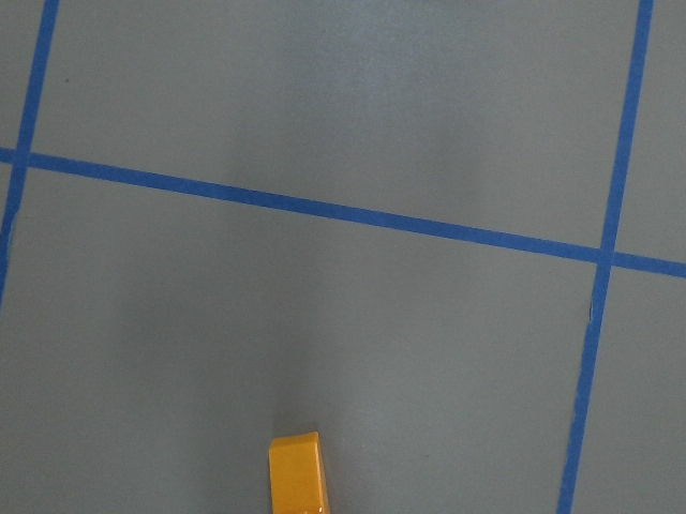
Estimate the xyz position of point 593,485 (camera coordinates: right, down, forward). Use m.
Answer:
(0.169, 0.156, 0.335)

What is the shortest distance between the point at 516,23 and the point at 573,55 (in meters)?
0.04

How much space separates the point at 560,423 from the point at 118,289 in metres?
0.31

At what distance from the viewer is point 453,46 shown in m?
0.34

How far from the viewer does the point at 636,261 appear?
1.106 feet

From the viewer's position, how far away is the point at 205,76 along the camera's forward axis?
13.18 inches

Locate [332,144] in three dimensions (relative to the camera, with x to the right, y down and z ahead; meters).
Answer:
(-0.008, -0.076, 0.336)

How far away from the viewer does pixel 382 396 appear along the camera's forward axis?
1.094 feet

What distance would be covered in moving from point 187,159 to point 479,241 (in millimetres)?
205

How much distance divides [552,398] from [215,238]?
252 millimetres

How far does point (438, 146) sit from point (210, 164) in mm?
155

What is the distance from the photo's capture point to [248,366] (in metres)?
0.33

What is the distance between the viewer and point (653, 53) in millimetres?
340

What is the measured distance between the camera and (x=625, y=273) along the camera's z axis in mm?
337

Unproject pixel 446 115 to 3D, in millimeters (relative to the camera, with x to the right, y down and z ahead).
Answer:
(69, -96, 337)

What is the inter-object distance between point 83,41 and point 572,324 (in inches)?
15.09

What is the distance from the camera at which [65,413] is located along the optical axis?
0.33 metres

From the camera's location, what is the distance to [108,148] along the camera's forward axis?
333mm
